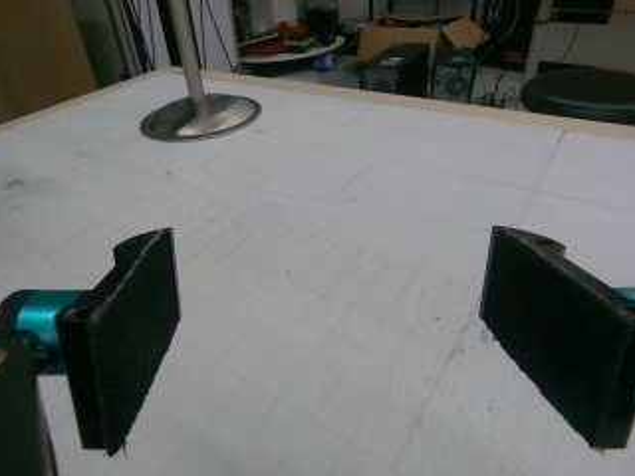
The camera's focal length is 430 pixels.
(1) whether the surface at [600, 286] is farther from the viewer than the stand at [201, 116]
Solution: Nope.
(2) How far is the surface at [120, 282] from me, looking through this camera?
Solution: 7.4 centimetres.
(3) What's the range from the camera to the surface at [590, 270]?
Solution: 26.9 centimetres.
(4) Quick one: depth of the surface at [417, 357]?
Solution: 22.2 centimetres.
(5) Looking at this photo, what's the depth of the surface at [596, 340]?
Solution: 7.1 centimetres.
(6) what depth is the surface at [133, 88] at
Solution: 65.0 centimetres.
